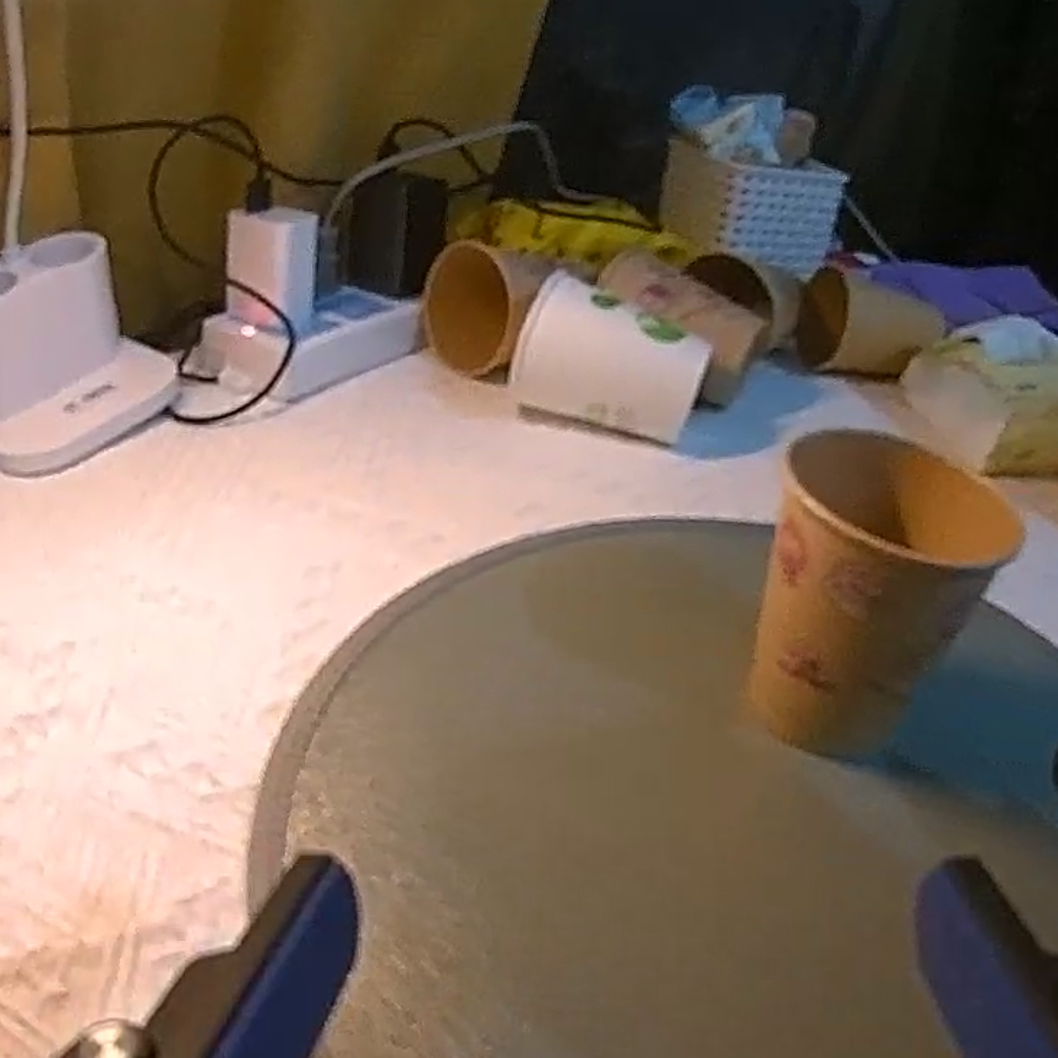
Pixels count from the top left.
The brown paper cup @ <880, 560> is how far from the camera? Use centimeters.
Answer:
Around 21.4cm
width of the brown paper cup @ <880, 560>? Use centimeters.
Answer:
Around 5.8cm
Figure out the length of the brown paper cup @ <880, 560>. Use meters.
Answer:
Around 0.098m
